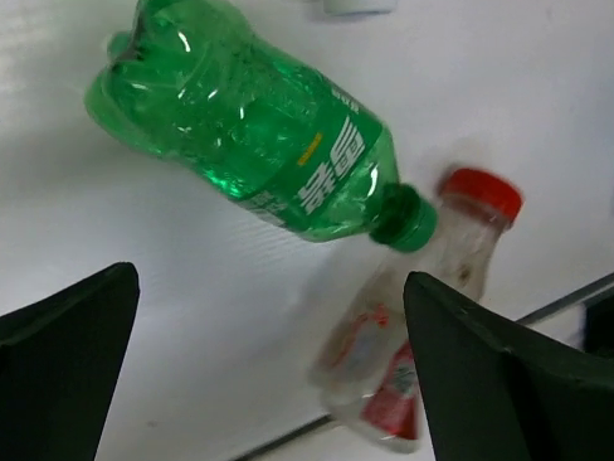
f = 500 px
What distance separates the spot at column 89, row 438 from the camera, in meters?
That's 0.116 m.
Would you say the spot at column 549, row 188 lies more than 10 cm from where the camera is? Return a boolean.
True
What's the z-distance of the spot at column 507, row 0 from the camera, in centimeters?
Its depth is about 26.6 cm.
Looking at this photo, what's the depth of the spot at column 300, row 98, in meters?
It's 0.173 m away.
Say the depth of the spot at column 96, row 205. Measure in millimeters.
The spot at column 96, row 205 sits about 204 mm away.
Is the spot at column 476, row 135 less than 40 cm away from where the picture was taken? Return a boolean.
True
